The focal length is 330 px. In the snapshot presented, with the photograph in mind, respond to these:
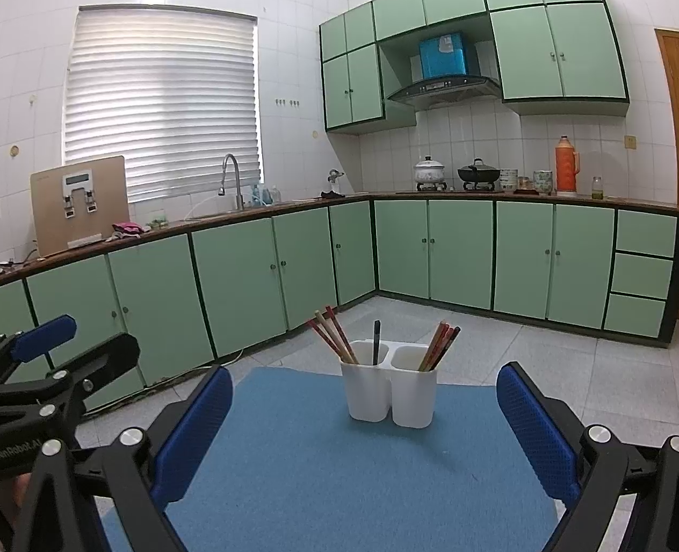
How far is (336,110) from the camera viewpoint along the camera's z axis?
255.1 centimetres

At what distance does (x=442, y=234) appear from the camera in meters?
2.070

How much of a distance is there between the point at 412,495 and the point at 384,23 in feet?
9.007

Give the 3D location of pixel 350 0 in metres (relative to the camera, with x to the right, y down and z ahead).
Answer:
(0.049, -2.882, 2.572)

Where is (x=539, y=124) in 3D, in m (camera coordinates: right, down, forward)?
(1.397, -1.078, 1.840)

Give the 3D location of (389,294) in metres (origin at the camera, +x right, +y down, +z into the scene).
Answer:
(0.391, 0.149, 2.589)

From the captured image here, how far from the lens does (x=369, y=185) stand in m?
3.089

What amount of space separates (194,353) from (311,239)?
97.7 cm

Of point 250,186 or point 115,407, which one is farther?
point 250,186

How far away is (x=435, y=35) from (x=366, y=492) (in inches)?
103.62

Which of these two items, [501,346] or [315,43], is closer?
[501,346]

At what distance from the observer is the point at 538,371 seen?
1328 millimetres

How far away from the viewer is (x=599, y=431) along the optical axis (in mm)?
59

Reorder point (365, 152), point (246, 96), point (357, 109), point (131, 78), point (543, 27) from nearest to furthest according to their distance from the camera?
point (543, 27) < point (131, 78) < point (246, 96) < point (357, 109) < point (365, 152)

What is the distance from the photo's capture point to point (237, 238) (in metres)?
1.685

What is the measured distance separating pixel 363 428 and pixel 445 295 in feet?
5.951

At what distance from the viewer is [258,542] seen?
0.973ft

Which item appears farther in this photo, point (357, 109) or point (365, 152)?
point (365, 152)

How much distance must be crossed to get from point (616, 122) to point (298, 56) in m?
2.528

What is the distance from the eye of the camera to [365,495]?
367mm

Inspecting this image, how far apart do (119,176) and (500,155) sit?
2484mm

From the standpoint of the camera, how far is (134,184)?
1.691 metres

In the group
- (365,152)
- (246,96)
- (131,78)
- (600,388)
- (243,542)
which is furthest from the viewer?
(365,152)
